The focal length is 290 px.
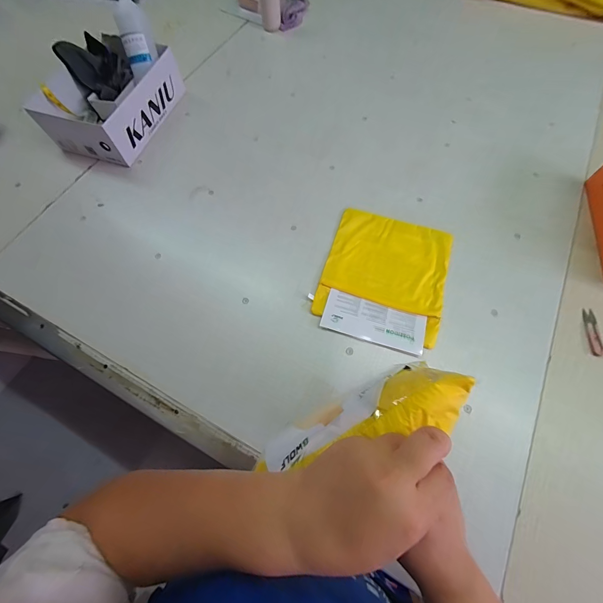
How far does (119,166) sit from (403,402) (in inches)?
36.87

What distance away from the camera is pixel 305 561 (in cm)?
18.3

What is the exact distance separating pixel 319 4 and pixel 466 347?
140.2cm

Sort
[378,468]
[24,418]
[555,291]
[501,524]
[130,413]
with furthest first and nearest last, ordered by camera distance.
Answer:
[130,413], [24,418], [555,291], [501,524], [378,468]

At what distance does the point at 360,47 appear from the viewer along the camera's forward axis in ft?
3.370

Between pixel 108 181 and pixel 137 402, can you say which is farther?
pixel 108 181

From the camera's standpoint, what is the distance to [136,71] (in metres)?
0.845

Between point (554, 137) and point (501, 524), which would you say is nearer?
point (501, 524)

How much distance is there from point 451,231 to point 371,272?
24.1 cm

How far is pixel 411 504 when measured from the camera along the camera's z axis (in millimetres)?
169

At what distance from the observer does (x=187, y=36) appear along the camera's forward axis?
128.0 centimetres

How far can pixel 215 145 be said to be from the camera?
819 millimetres

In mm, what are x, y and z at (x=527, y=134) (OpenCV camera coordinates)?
(630, -463, 795)

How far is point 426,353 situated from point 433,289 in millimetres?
150

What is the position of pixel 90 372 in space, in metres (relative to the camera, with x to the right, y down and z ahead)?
(-0.433, 0.145, 0.586)

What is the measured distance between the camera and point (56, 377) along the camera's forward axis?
5.019 ft

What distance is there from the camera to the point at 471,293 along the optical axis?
634mm

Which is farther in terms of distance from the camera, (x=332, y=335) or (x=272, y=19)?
(x=272, y=19)

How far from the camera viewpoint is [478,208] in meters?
0.725

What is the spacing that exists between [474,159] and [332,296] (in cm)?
57.8

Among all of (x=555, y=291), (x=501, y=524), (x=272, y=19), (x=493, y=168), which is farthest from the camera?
(x=272, y=19)

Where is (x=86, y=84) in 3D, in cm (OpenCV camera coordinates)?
(-66.1, -66.7, 87.9)

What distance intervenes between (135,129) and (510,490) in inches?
46.60
